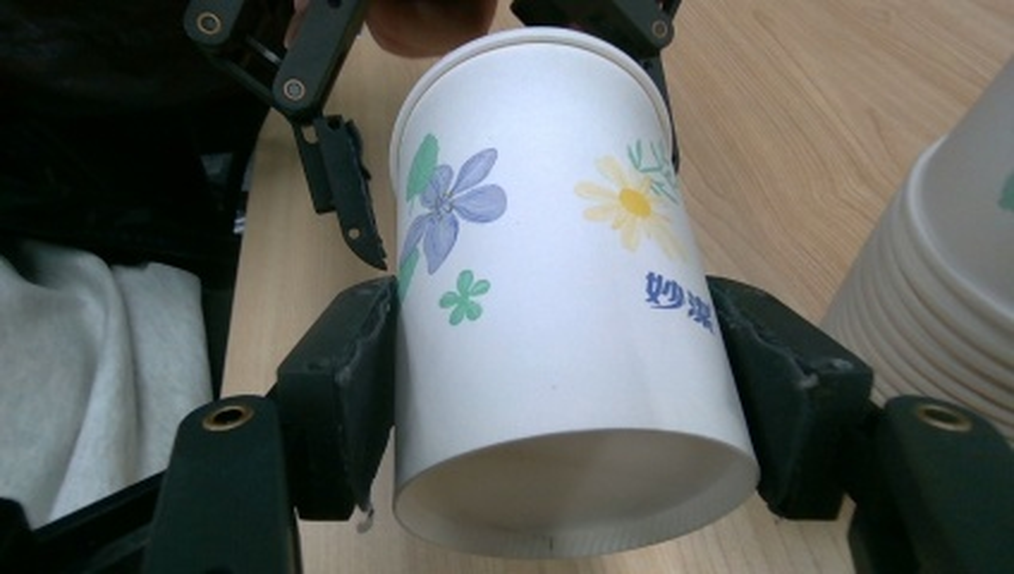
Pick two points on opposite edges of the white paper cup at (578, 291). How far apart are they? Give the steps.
True span ≈ 5.0 cm
Endpoints: (402, 294), (706, 290)
Apparent span = √((706 − 402)² + (294 − 290)²) = 304 px
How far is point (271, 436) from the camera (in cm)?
6.4
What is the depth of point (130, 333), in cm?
27.5
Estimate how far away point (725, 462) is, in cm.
7.4
